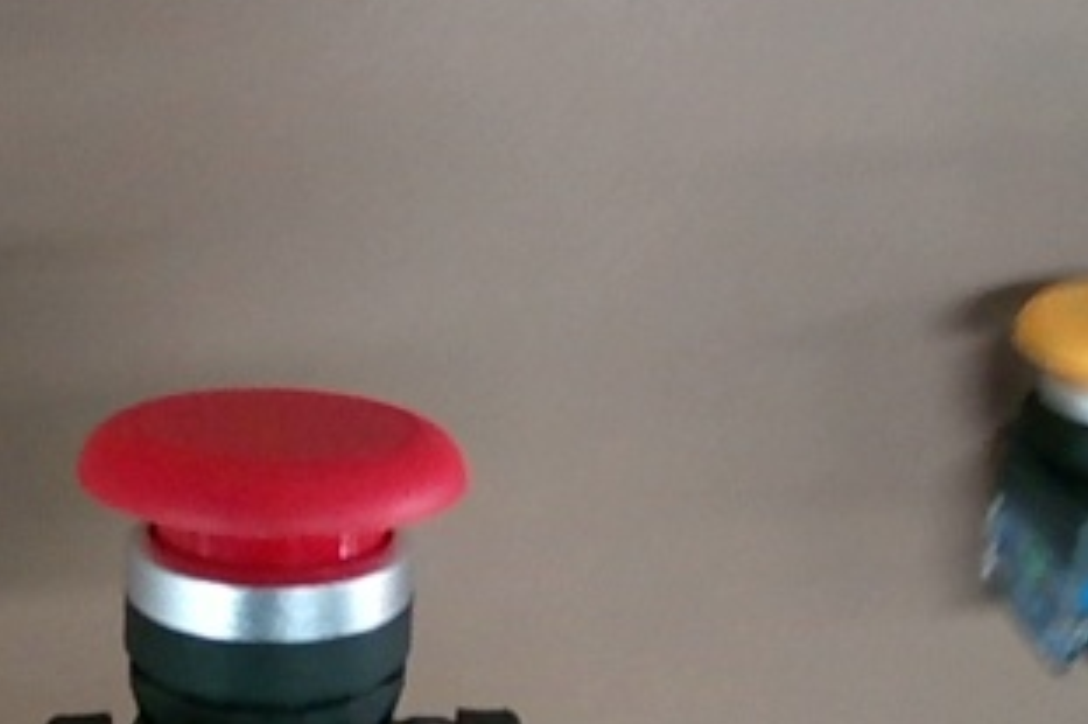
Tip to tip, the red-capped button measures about 0.038 m.
